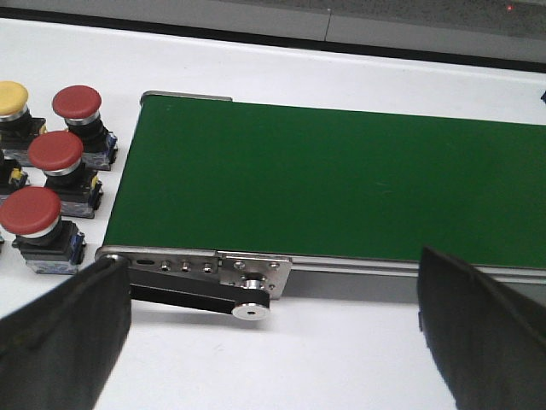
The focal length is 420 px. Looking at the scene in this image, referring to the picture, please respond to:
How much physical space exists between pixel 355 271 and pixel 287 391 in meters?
0.099

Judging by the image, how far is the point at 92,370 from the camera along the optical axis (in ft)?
0.265

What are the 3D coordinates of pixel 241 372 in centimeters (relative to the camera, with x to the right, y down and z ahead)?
(-2.4, 13.5, 30.6)

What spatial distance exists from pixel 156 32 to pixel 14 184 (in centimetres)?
27.8

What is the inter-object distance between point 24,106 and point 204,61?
0.219 m

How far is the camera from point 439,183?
0.341 meters

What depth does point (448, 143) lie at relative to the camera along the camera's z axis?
370mm

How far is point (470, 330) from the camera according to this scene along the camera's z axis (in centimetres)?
8.1

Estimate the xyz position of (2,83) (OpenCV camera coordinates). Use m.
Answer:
(-0.226, -0.085, 0.350)

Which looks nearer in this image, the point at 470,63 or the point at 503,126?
the point at 503,126

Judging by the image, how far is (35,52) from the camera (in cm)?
49.0

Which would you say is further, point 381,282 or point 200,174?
point 381,282

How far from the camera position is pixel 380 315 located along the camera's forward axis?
1.119 ft

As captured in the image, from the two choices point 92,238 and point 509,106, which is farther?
point 509,106

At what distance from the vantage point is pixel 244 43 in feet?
1.777

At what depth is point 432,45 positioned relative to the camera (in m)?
0.547

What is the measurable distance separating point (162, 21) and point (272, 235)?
36.7 centimetres

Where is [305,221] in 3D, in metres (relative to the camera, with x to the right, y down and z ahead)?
(0.024, 0.026, 0.307)

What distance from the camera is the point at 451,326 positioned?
3.46 inches

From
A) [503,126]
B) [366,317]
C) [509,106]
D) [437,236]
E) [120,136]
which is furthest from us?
[509,106]

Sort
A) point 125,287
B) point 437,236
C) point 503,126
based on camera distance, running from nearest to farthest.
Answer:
1. point 125,287
2. point 437,236
3. point 503,126

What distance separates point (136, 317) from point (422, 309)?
27.3 cm

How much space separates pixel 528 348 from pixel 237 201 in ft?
0.837
